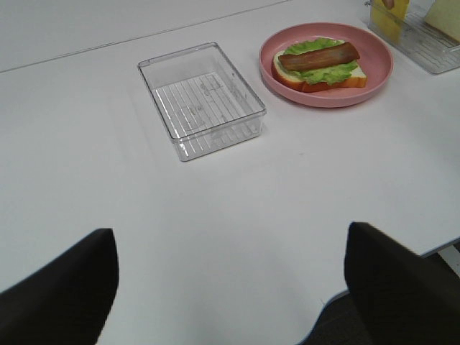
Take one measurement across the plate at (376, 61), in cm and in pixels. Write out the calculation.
Real size: about 20.4 cm
Edges: (259, 65), (392, 65)
Size in pixels = 392 - 259 = 133 px
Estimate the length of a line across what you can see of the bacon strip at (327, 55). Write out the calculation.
Real size: about 12.2 cm
Edges: (282, 65), (356, 50)
Size in pixels = sqrt((356 - 282)^2 + (65 - 50)^2) = 76 px
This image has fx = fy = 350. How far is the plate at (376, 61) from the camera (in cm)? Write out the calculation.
Distance = focal length * real size / size in pixels = 350 * 20.4 / 133 = 53.7 cm
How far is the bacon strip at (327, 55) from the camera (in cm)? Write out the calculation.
Distance = focal length * real size / size in pixels = 350 * 12.2 / 76 = 56.2 cm
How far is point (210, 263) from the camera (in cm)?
37.8
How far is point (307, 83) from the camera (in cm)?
53.7
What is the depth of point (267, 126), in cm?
51.4
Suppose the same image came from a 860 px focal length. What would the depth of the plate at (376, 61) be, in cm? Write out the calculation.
Distance = focal length * real size / size in pixels = 860 * 20.4 / 133 = 131.9 cm
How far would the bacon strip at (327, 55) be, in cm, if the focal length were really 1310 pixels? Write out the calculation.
Distance = focal length * real size / size in pixels = 1310 * 12.2 / 76 = 210.3 cm
